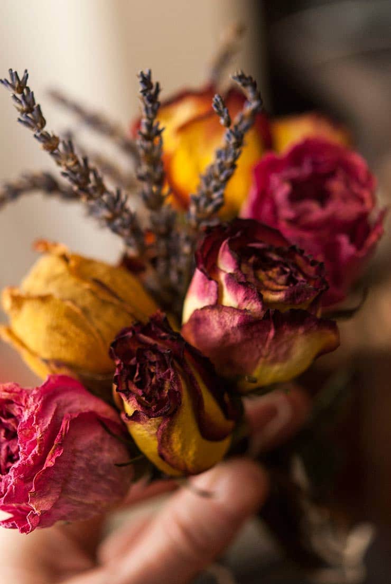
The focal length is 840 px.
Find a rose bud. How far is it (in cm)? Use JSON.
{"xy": [256, 305], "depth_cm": 19.2}
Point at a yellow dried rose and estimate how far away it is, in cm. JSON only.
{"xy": [203, 144], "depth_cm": 25.4}
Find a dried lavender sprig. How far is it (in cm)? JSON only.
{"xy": [156, 185], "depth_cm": 22.0}
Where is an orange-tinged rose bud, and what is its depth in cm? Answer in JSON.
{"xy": [171, 398], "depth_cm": 18.9}
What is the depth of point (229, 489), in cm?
27.7
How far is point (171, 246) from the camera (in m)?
0.235
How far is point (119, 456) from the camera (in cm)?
20.8
